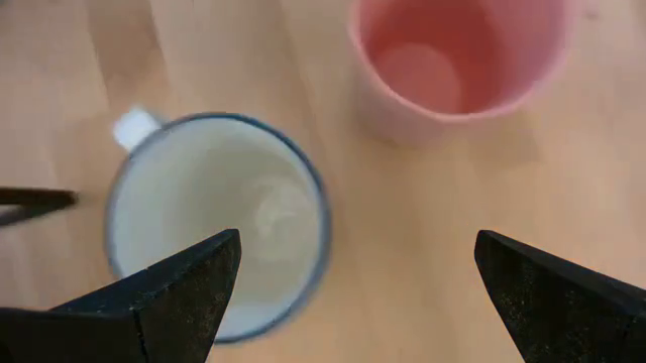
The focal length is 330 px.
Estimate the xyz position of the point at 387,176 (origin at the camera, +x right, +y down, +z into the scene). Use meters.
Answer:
(0.043, -0.005, 0.228)

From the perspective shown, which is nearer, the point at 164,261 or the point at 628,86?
the point at 164,261

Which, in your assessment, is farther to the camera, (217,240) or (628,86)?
(628,86)

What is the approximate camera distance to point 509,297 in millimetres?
89

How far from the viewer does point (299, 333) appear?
0.728 ft

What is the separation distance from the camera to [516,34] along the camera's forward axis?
15.7cm

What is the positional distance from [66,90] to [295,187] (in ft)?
0.617

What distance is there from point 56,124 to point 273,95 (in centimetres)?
16.3

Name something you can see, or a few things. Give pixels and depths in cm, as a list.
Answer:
- pink mug (454, 61): 21.8 cm

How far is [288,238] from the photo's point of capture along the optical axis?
0.225 metres

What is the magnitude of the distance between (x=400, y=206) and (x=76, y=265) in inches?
9.19

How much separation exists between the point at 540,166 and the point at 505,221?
0.046m

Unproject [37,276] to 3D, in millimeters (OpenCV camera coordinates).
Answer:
(-205, 66, 231)

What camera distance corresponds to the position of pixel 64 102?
240 mm

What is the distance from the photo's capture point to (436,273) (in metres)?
0.222

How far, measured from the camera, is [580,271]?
75mm

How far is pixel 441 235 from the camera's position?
0.733 feet
